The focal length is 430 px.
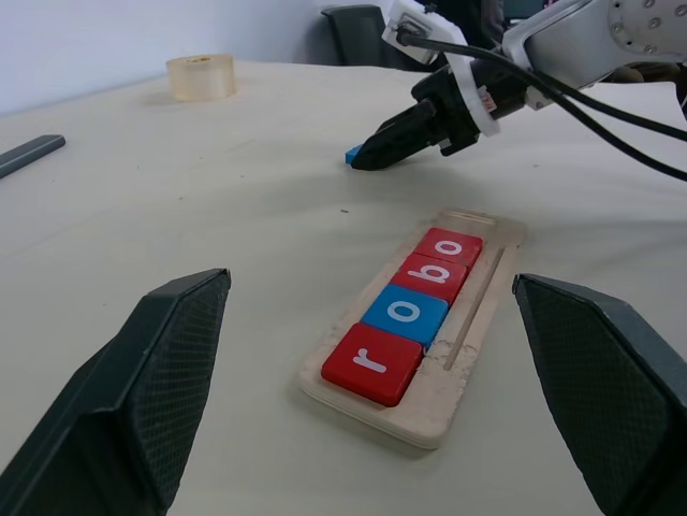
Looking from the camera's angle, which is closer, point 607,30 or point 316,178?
point 607,30

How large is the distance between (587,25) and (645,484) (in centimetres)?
25.7

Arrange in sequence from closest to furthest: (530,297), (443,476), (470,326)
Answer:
(530,297)
(443,476)
(470,326)

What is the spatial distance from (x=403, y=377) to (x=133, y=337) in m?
0.107

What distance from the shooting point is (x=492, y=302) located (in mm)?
194

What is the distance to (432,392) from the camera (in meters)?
0.151

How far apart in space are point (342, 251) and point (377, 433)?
0.392 ft

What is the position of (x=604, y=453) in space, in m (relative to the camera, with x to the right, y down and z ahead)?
(0.043, 0.032, 0.069)

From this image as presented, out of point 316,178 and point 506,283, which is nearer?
point 506,283

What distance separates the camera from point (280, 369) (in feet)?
0.567

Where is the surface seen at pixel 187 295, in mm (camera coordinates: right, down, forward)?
(-29, 6, 78)

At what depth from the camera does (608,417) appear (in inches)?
2.72

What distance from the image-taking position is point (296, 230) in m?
0.265

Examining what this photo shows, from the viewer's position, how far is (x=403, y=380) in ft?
0.497

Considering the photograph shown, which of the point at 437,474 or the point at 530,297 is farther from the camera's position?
the point at 437,474

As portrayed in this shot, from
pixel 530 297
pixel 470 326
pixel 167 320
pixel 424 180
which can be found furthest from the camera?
pixel 424 180

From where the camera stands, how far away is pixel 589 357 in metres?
0.073

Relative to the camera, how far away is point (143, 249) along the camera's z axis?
24.9 cm

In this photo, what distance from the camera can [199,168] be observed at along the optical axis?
0.356 metres

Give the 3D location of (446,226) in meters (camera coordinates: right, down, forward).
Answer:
(0.062, -0.021, 0.256)

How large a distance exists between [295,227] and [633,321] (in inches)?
8.50

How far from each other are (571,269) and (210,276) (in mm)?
199

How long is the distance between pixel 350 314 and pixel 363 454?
0.212 feet
